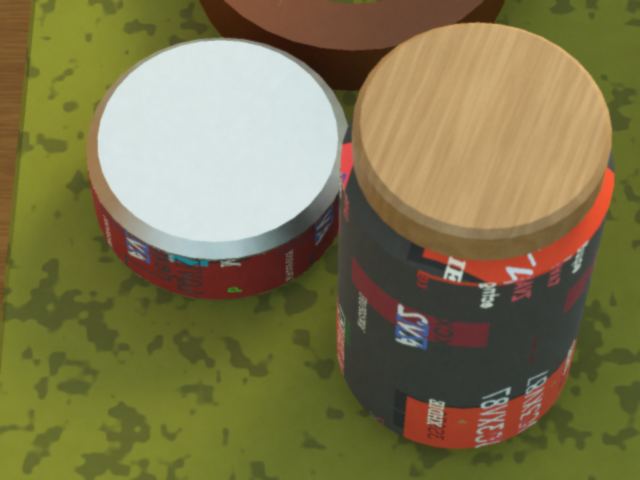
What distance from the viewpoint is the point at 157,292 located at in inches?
26.25

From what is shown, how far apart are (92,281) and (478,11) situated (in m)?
0.161

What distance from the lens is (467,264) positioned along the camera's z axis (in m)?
0.541

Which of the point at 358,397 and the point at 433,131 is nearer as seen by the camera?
the point at 433,131

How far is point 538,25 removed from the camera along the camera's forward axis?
72.2 cm

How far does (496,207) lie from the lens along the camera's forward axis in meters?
0.530

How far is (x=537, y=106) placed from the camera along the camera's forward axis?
0.546 m

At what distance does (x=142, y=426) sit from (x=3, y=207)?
0.829m

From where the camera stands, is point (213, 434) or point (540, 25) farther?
point (540, 25)

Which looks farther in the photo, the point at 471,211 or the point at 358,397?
the point at 358,397

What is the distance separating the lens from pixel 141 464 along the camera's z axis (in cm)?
63.6

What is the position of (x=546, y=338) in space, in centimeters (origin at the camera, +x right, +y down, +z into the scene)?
(6.5, 2.8, 58.4)

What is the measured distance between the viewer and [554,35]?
28.32 inches

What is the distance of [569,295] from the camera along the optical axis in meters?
0.571

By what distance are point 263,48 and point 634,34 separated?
0.452 feet

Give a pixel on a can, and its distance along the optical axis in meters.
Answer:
[217, 168], 0.650 meters

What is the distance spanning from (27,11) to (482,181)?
3.439ft

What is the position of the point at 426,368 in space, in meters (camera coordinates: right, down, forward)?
(0.031, 0.037, 0.589)
